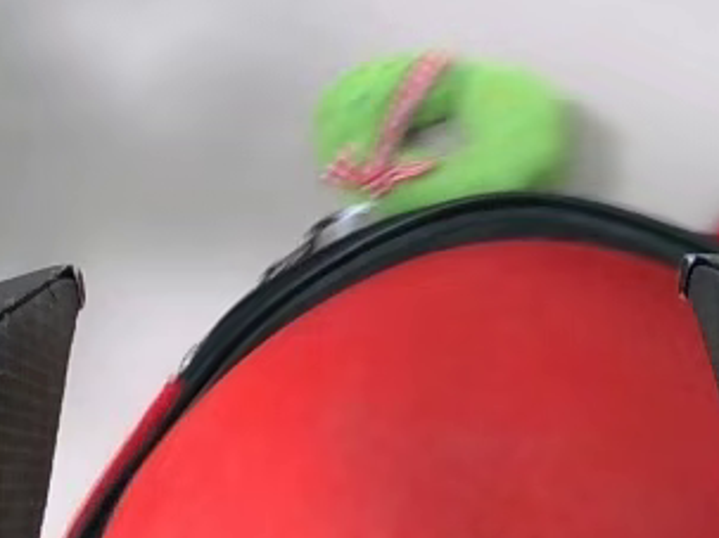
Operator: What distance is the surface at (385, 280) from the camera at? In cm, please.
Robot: 22.8 cm
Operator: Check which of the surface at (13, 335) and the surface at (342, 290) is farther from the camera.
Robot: the surface at (342, 290)
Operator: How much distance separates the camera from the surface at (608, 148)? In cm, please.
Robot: 25.6 cm
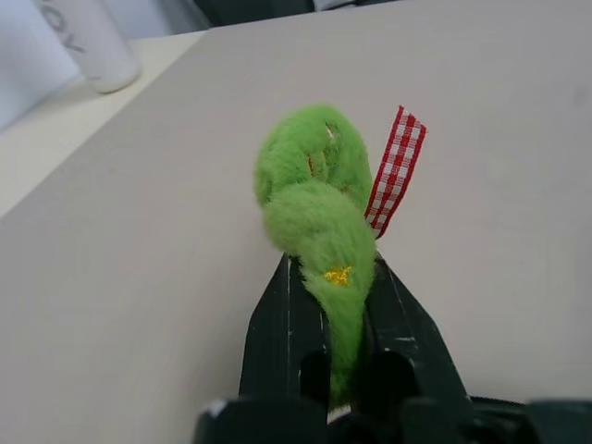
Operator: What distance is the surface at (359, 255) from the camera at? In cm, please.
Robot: 6.9 cm
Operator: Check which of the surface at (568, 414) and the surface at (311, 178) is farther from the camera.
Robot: the surface at (311, 178)
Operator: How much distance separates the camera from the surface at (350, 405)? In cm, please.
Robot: 6.6 cm
